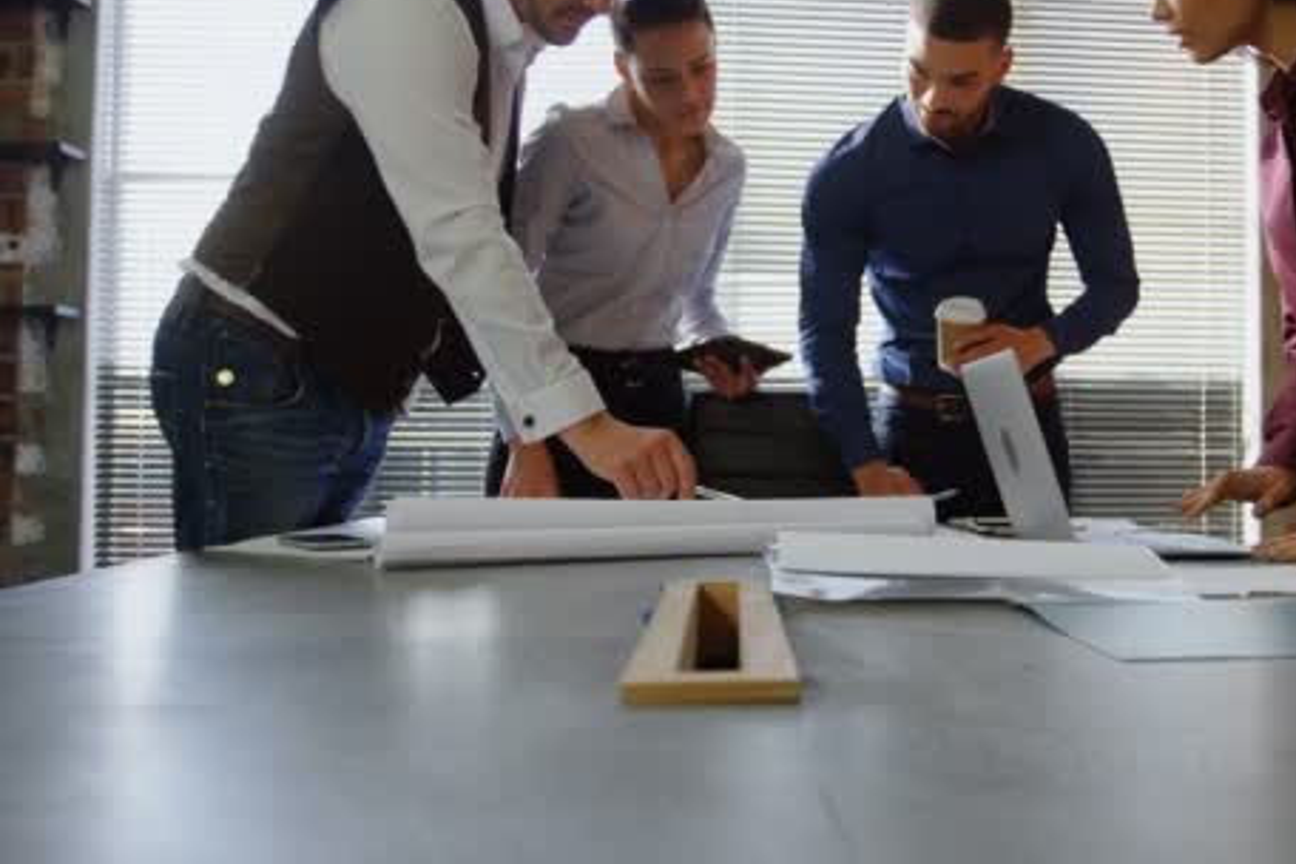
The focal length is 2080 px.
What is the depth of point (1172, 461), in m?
4.54
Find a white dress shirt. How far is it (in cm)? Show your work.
Position in the image: (623, 228)
Endpoints: (561, 106), (677, 339)
Size in the image = sqrt((677 - 561)^2 + (339 - 106)^2) = 260 px
Physical size ≈ 40.9 cm
Depth = focal length * physical size / size in the image = 2080 * 40.9 / 260 = 327.2 cm
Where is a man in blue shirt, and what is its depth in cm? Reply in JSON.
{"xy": [953, 240], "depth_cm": 327.2}
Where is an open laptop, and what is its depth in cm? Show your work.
Position in the image: (1016, 450)
Endpoints: (984, 359), (1050, 541)
Size in the image = sqrt((1050 - 984)^2 + (541 - 359)^2) = 194 px
Physical size ≈ 21.6 cm
Depth = focal length * physical size / size in the image = 2080 * 21.6 / 194 = 231.6 cm
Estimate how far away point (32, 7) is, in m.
4.16
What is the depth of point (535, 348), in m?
2.28
